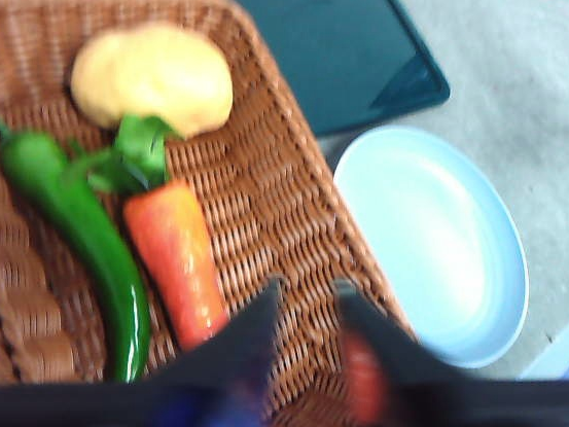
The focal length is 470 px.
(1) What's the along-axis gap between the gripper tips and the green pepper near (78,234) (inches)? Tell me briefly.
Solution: 3.9 in forward.
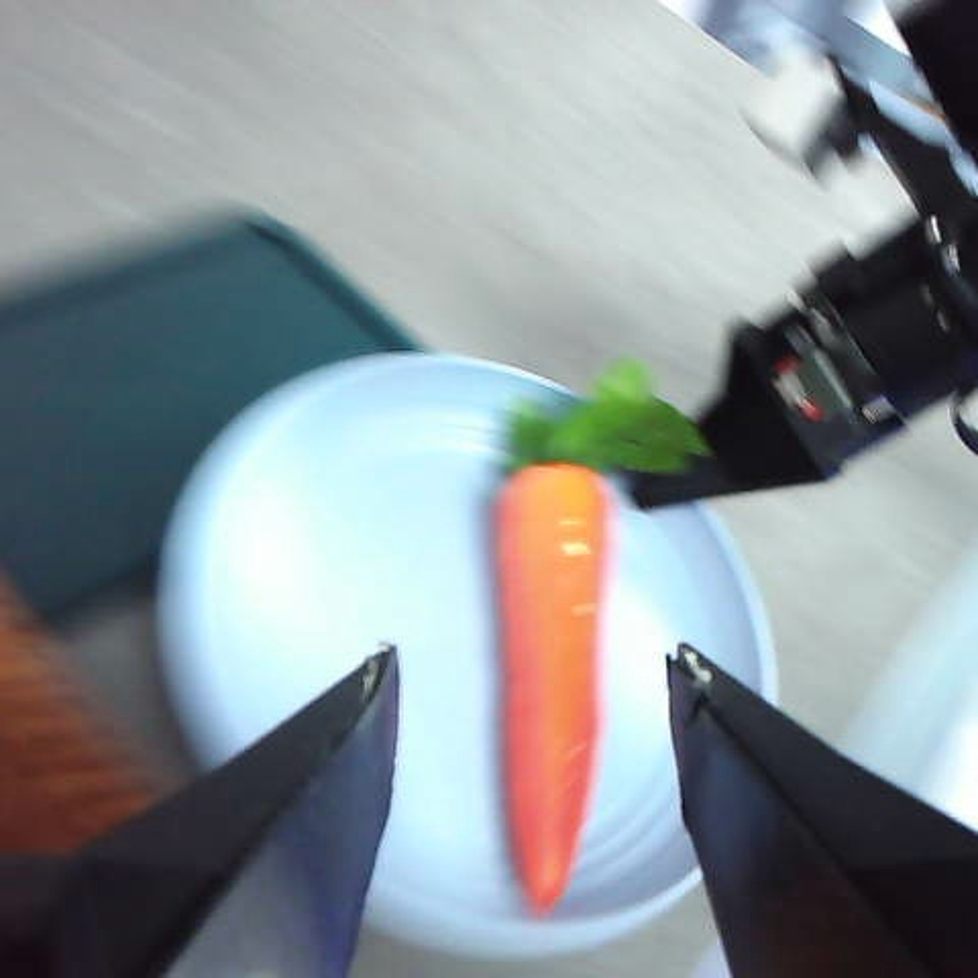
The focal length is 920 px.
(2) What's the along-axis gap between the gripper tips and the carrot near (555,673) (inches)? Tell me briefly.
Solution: 5.6 in forward.
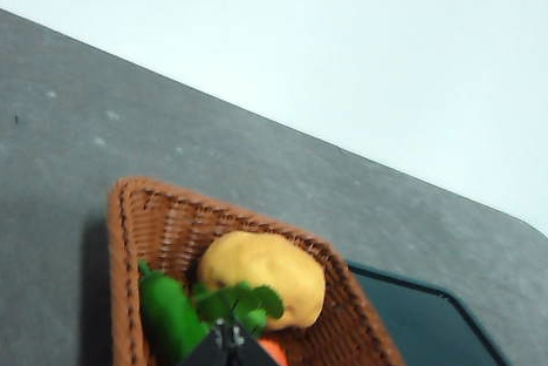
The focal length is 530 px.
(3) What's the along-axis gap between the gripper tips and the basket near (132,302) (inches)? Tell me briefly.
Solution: 5.3 in forward.
